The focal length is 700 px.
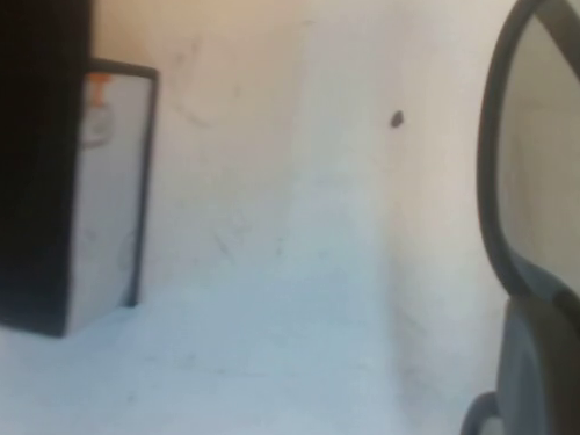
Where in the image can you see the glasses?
[494, 162]

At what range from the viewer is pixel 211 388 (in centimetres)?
19.6

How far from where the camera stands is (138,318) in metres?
0.199

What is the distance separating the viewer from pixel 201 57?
18.4cm

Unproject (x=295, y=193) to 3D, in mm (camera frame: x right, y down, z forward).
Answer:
(1, -6, 181)

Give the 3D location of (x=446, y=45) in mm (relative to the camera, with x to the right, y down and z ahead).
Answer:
(37, -41, 168)

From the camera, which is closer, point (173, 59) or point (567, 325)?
point (567, 325)

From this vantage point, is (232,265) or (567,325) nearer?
(567,325)

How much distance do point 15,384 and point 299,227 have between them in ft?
0.330

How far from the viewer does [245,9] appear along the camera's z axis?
17.9 centimetres

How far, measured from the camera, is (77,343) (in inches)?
8.09

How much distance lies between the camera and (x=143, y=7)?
18.6 cm

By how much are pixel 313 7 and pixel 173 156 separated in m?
0.053

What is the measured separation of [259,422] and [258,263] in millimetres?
44

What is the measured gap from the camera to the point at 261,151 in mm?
180

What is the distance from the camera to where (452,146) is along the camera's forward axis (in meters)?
0.171

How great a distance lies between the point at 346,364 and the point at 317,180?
4.9cm
